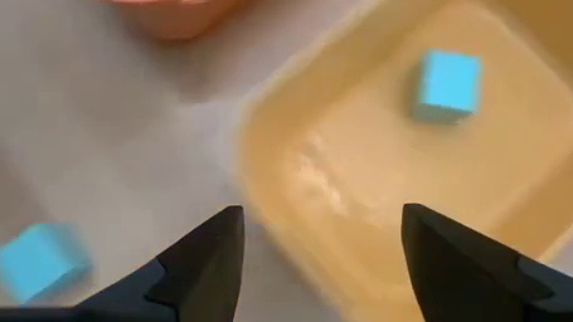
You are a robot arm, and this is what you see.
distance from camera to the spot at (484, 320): 6.9 cm
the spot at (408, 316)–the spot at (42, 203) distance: 21.2 cm
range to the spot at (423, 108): 22.2 cm
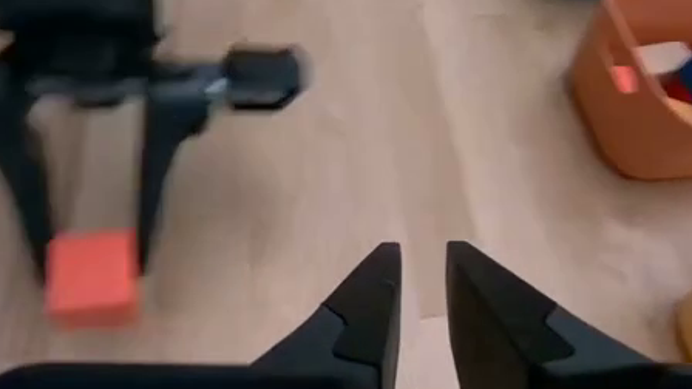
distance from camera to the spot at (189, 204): 29.4 cm
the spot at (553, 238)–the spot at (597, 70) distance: 12.8 cm
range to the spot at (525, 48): 40.1 cm
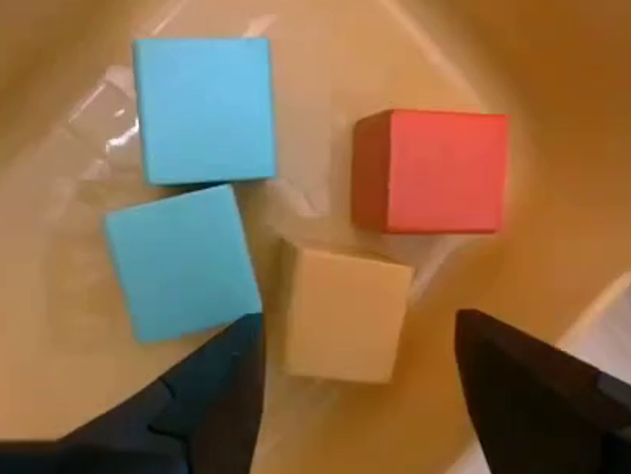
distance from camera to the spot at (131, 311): 10.8 cm
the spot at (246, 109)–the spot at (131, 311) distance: 5.0 cm
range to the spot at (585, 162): 12.8 cm
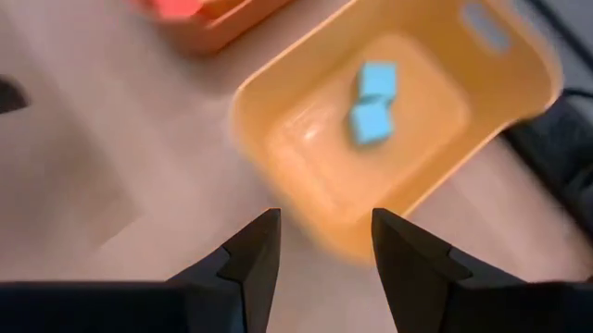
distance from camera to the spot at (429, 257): 6.8 cm
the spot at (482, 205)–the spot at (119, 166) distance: 32.3 cm
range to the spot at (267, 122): 25.3 cm
